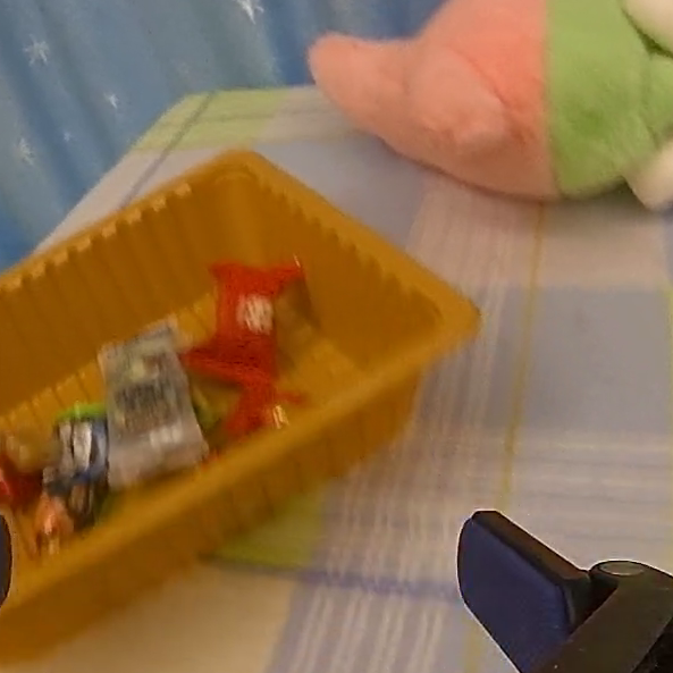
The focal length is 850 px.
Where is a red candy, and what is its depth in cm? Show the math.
Position in the image: (240, 351)
Edge pixels: (225, 380), (257, 267)
Size in the image = √((257 - 225)² + (380 - 267)²) = 117 px
Real size ≈ 5.8 cm
Depth = focal length × real size / size in the image = 850 × 5.8 / 117 = 42.1 cm
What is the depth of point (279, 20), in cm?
69.8
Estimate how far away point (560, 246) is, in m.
0.43
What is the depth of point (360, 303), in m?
0.38
